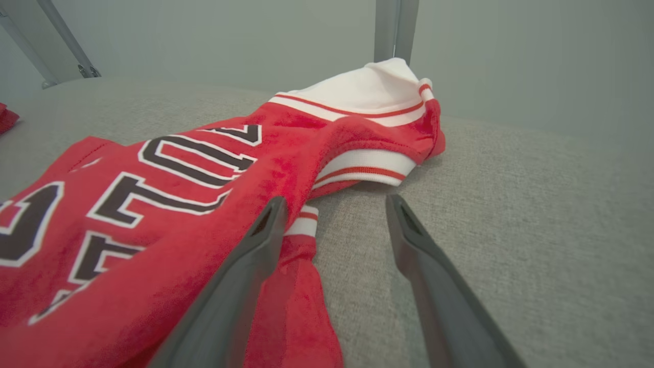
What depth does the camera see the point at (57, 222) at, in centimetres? Estimated at 10.5 cm.
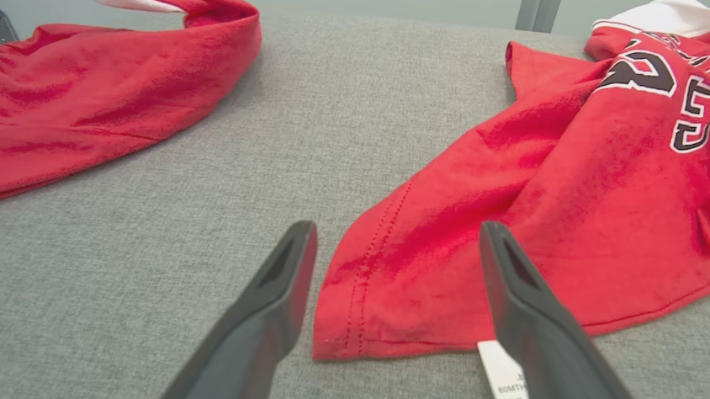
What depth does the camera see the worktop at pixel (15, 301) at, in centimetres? Estimated at 17.4 cm.
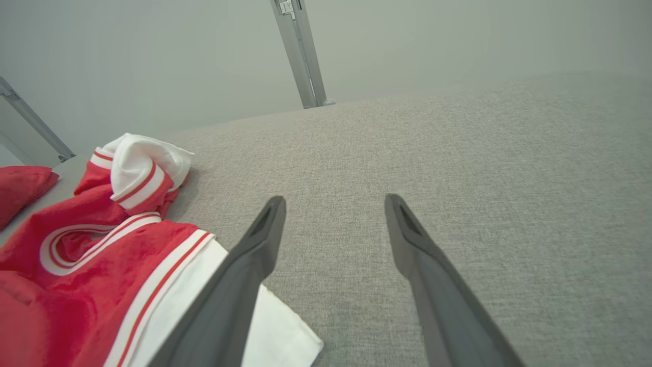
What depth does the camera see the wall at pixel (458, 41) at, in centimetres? Estimated at 57.5 cm.
